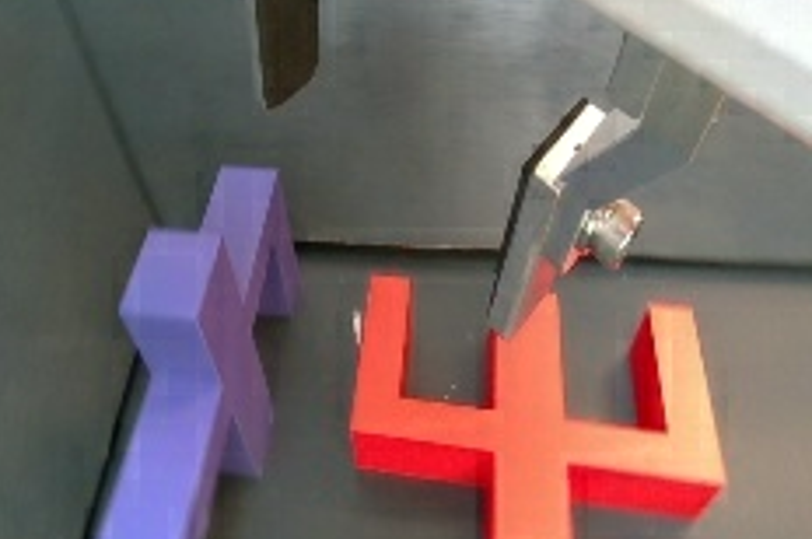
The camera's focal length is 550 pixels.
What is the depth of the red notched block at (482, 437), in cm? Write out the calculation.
Physical span ≈ 15.5 cm
Edges: (351, 424), (720, 461)
Span in pixels = √((720 - 351)² + (461 - 424)²) = 371 px
Distance from the camera = focal length · physical span / span in pixels = 550 · 15.5 / 371 = 23.0 cm
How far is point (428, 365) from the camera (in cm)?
29.2
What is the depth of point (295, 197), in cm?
32.6
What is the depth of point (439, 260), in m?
0.325
